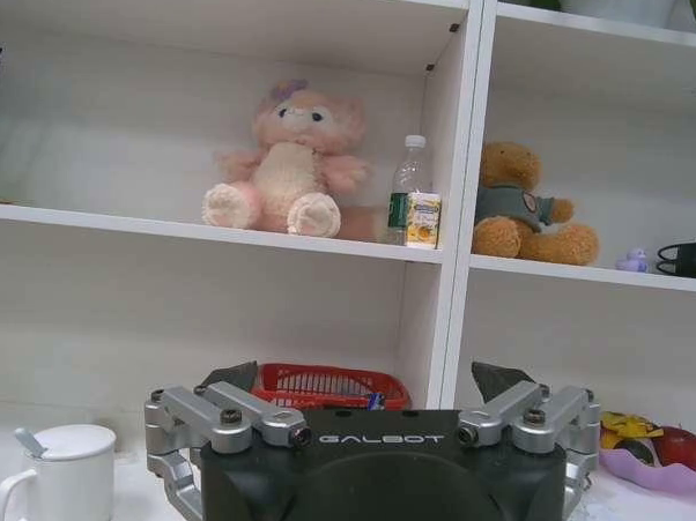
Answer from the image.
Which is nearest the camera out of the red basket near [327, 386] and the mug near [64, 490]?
The mug is closer to the camera.
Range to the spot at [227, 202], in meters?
Around 0.616 meters.
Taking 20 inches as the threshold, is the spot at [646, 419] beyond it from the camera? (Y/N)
Y
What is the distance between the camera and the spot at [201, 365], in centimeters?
82.1 centimeters from the camera.
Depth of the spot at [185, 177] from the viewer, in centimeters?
81.0 centimeters or so.
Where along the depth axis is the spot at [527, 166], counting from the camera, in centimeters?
74.5 centimeters, roughly.
